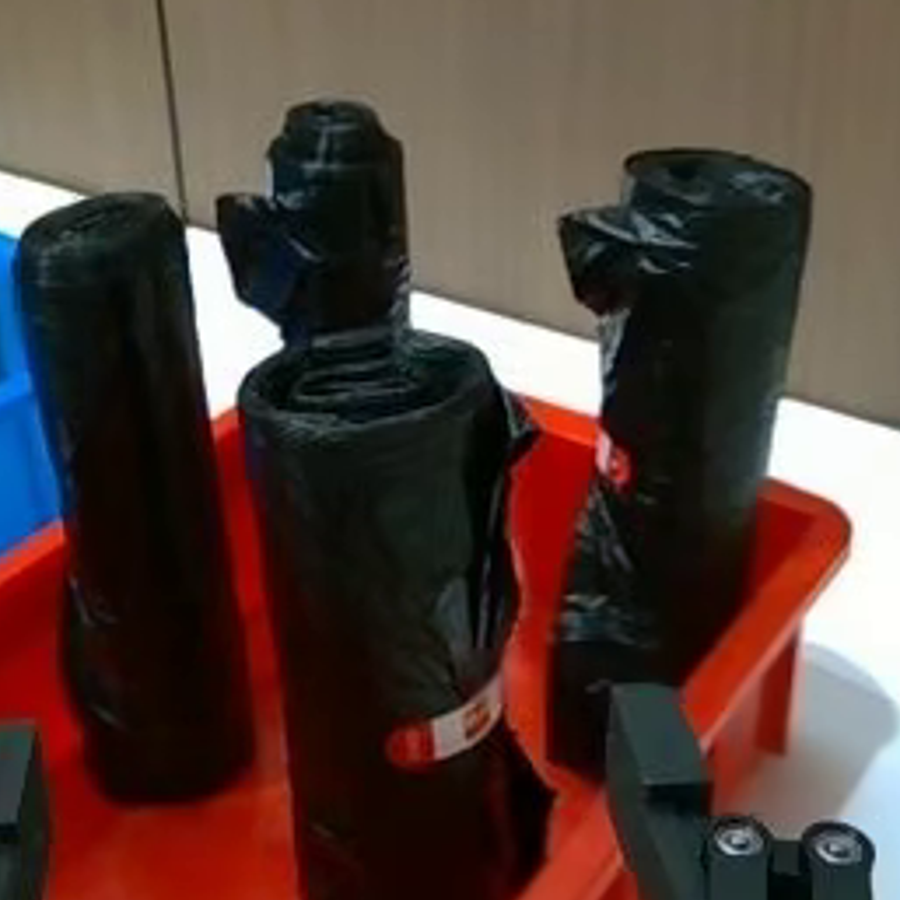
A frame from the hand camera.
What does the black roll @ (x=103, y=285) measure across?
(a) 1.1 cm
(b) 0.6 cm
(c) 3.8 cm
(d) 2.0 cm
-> c
